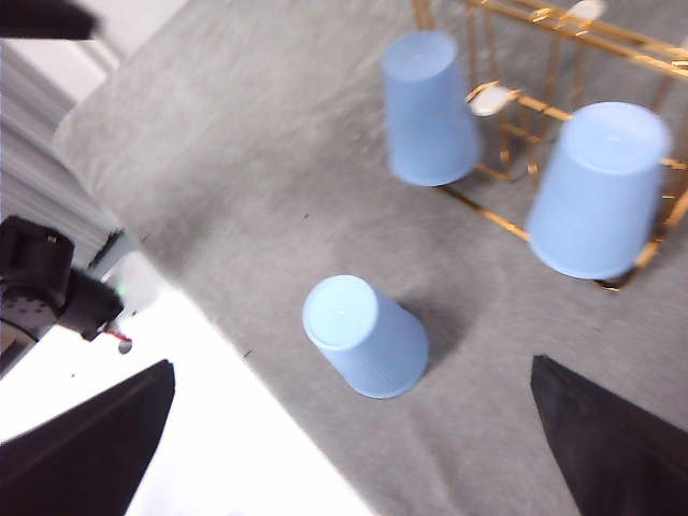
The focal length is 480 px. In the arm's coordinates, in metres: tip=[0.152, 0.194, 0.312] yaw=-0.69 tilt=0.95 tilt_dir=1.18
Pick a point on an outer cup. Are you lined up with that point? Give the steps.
Outer cup: pixel (369, 338)
Spot straight below the gripper: (497, 483)
Gap right in the picture ≈ -0.059 m
Gap up in the picture ≈ 0.079 m
Picture right, in the arm's axes = (cos(yaw), sin(yaw)) = (cos(-0.69), sin(-0.69)) = (0.771, -0.637)
Picture up, in the arm's axes = (-sin(yaw), cos(yaw)) = (0.637, 0.771)
Move = gap right × picture right + gap up × picture up = -0.059 × (0.771, -0.637) + 0.079 × (0.637, 0.771) = (0.005, 0.098) m
Target = tip + move = (0.152, 0.194) + (0.005, 0.098) = (0.157, 0.292) m
Length of the move = √(0.005² + 0.098²) = 0.098 m
Lined up (within 0.02 m)? 0.098 ≥ 0.02, so no
